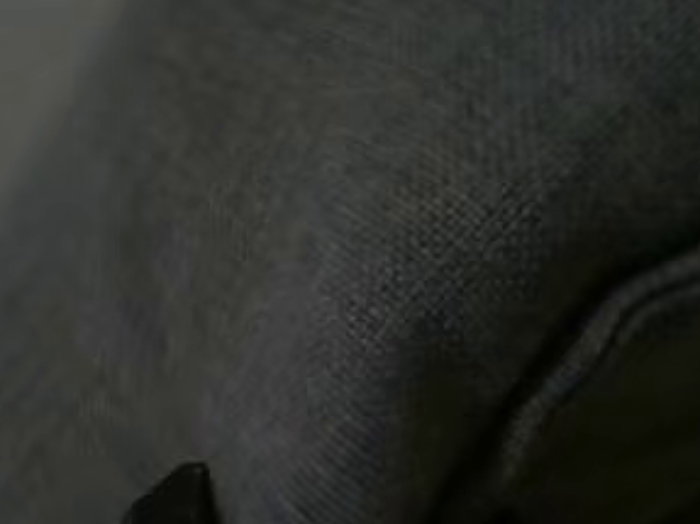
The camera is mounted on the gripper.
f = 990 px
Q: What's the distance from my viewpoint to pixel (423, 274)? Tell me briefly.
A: I'd estimate 8.3 cm.
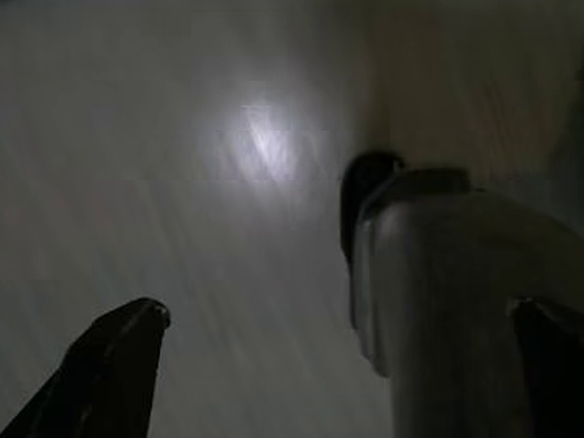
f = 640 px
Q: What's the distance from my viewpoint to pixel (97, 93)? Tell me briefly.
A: I'd estimate 60.1 cm.
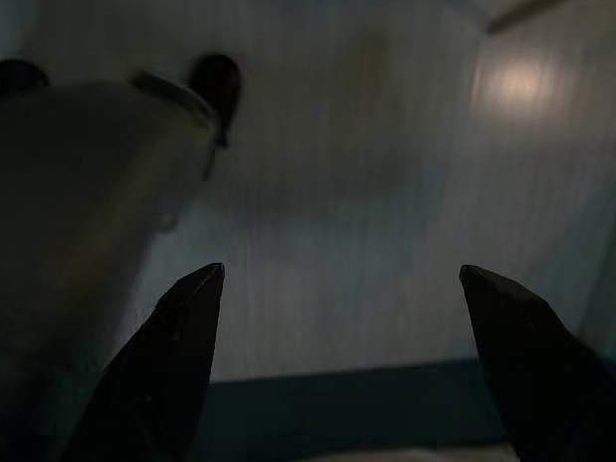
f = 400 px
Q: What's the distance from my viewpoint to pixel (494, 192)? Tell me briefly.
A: I'd estimate 66.5 cm.
